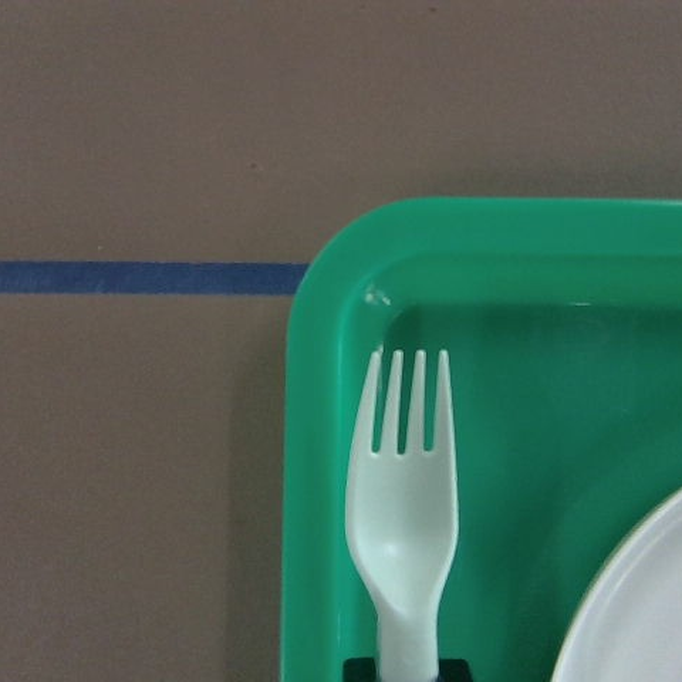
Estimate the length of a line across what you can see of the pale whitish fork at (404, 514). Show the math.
Physical size ≈ 2.6 cm
Edges: (345, 514), (458, 514)
Size in the image = 458 − 345 = 113 px
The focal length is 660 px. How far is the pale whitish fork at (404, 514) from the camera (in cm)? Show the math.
Distance = focal length × physical size / size in the image = 660 × 2.6 / 113 = 15.2 cm
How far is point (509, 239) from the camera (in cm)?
16.0
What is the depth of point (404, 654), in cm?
13.6
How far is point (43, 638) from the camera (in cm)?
20.0
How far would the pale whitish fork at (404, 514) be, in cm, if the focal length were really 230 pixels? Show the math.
Distance = focal length × physical size / size in the image = 230 × 2.6 / 113 = 5.3 cm
